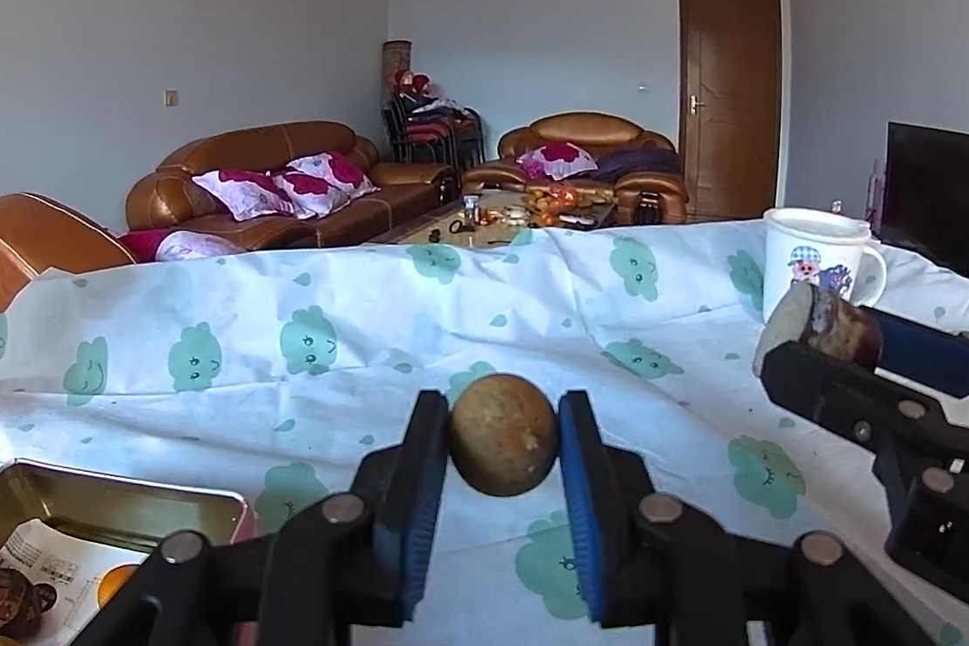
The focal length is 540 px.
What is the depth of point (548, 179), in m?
3.517
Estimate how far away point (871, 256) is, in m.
0.388
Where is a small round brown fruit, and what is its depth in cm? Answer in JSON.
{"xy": [502, 433], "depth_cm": 10.6}
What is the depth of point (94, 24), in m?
1.813
